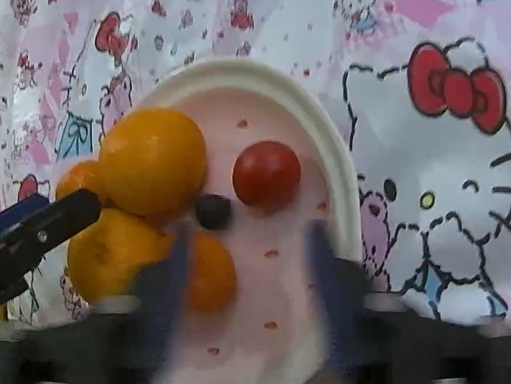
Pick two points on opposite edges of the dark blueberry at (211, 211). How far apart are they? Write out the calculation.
Physical size: about 2.0 cm
Edge pixels: (194, 209), (232, 214)
Size in pixels = sqrt((232 - 194)^2 + (214 - 209)^2) = 38 px
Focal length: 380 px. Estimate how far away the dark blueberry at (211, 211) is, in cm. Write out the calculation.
Distance = focal length * physical size / size in pixels = 380 * 2.0 / 38 = 20.0 cm
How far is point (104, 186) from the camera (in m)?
0.21
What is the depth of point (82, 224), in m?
0.17
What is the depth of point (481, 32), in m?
0.13
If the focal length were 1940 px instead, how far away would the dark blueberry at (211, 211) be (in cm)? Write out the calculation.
Distance = focal length * physical size / size in pixels = 1940 * 2.0 / 38 = 102.1 cm
